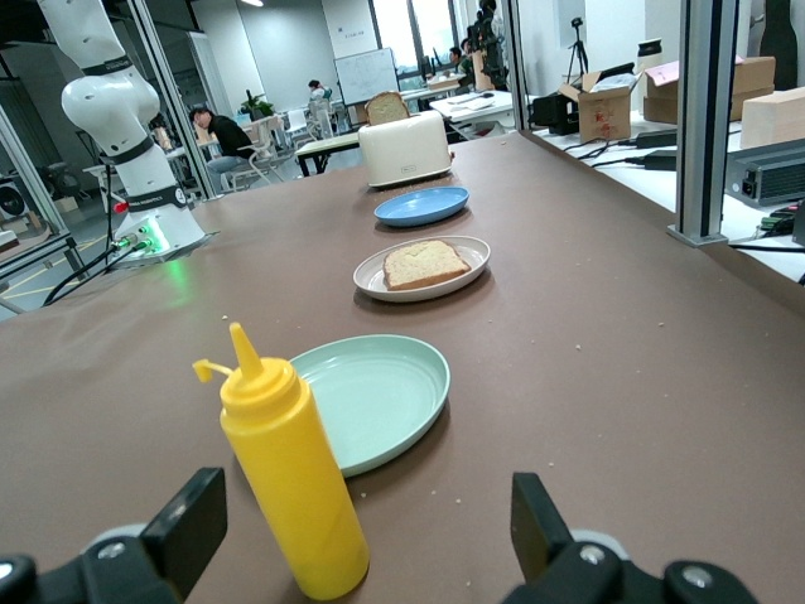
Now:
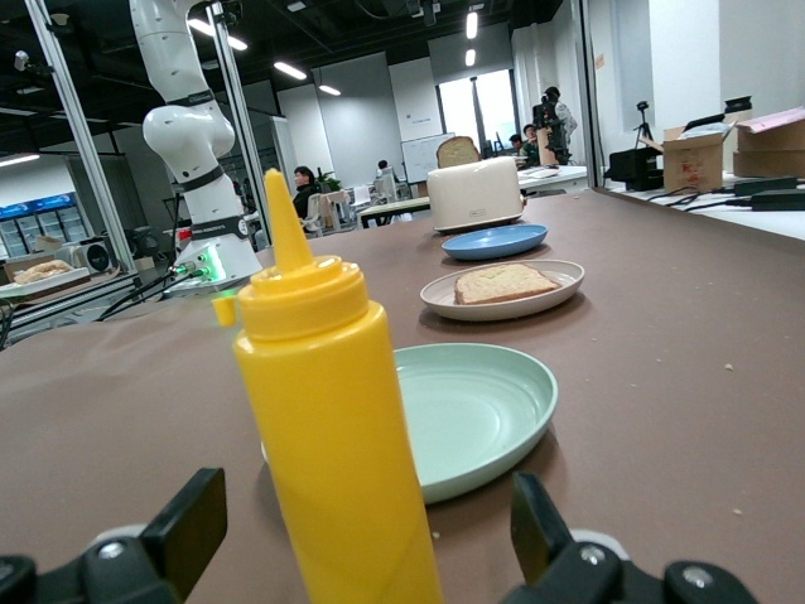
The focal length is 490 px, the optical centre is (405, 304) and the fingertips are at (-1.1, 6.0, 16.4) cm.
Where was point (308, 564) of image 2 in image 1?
[279, 534]
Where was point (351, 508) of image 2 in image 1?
[302, 505]
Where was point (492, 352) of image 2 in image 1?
[407, 342]
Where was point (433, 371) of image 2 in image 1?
[363, 358]
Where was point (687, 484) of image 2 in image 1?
[528, 447]
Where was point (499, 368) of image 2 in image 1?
[412, 355]
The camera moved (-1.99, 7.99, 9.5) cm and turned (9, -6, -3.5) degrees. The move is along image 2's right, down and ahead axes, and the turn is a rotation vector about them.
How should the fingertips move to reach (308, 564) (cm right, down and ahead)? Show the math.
Match in image 1: (279, 534)
Lens distortion: small
Without the rotation = (279, 534) rotated by (-9, 6, 3.5) degrees = (307, 622)
Parallax in y = 622 − 564 = 58 px
Pixels from centre = 622 − 304 = 318 px
Depth = (focal length × move down − pixels from centre × move ahead) / parallax = (490 × 7.99 − 318 × 9.5) / 58 = (3915.1 − 3021) / 58 = 894.1 / 58 = 15.4 cm
Right of the camera = (x − centre x) × depth / focal length = (308 − 405) × 15.4 / 490 = -3.0 cm
Down from the camera = (y − centre y) × depth / focal length = (564 − 304) × 15.4 / 490 = 8.2 cm
Offset = (right, down, depth) − fingertips = (-3.0, 8.2, 15.4) − (-1.1, 6.0, 16.4) = (-1.9, 2.2, -1.0) cm
If I closed now, would that point be between the fingertips? no
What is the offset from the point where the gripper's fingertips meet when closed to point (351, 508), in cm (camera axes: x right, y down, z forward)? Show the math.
Match in image 1: (302, 505)
Lens distortion: small
Without the rotation = (302, 505) rotated by (-9, 6, 3.5) degrees = (333, 591)
Parallax in y = 591 − 508 = 83 px
Pixels from centre = 591 − 304 = 287 px
Depth = (focal length × move down − pixels from centre × move ahead) / parallax = (490 × 7.99 − 287 × 9.5) / 83 = (3915.1 − 2726.5) / 83 = 1188.6 / 83 = 14.3 cm
Right of the camera = (x − centre x) × depth / focal length = (351 − 405) × 14.3 / 490 = -1.6 cm
Down from the camera = (y − centre y) × depth / focal length = (508 − 304) × 14.3 / 490 = 6.0 cm
Offset = (right, down, depth) − fingertips = (-1.6, 6.0, 14.3) − (-1.1, 6.0, 16.4) = (-0.5, 0.0, -2.1) cm
If I closed now, would that point be between the fingertips? yes
